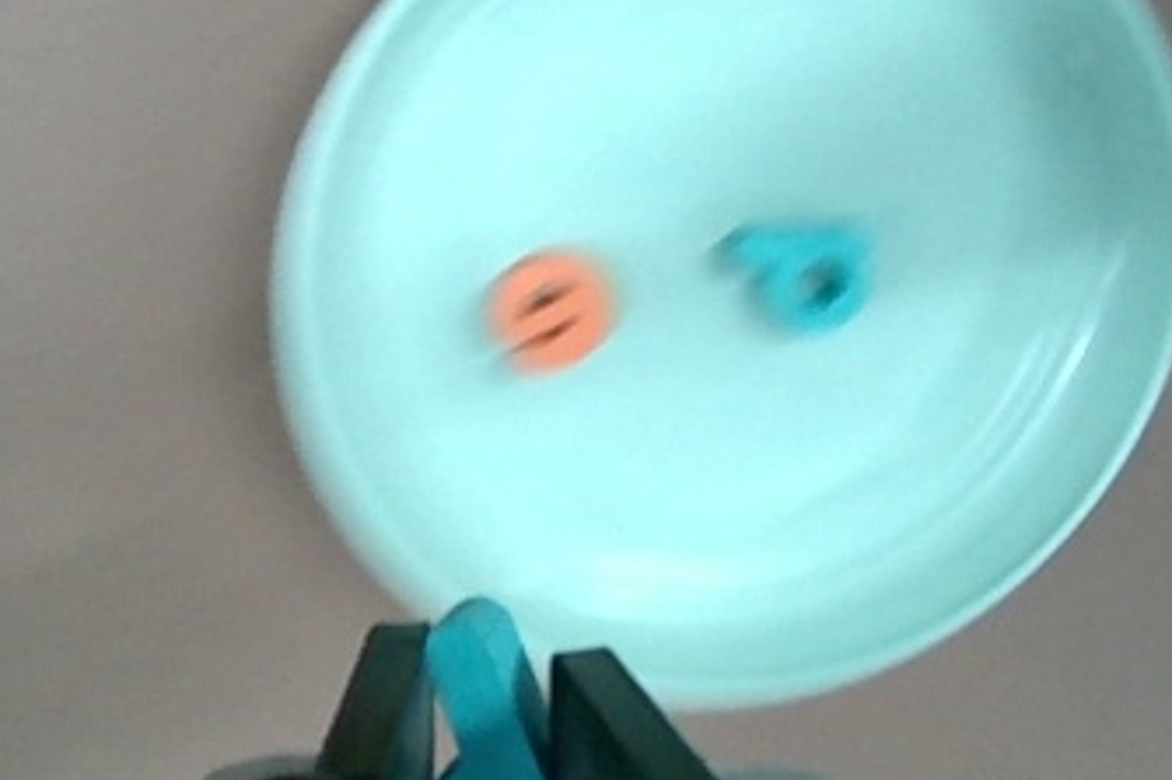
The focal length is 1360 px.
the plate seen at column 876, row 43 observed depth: 29.9 centimetres
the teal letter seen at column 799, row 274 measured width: 2.9 centimetres
